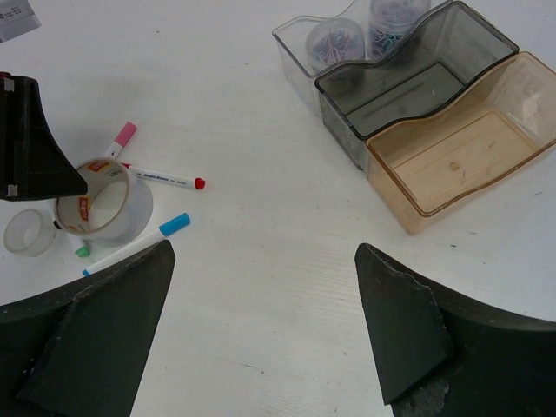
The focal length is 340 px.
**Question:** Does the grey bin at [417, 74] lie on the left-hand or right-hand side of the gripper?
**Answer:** Right.

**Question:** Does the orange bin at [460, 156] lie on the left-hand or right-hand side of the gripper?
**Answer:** Right.

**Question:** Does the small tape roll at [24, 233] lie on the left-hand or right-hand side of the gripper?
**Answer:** Left.

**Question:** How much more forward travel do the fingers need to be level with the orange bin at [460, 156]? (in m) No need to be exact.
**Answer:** ~0.17 m.

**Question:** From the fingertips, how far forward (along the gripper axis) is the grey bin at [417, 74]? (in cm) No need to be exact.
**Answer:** ~27 cm.

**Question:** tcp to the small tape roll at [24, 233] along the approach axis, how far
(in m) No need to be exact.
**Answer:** ~0.14 m.

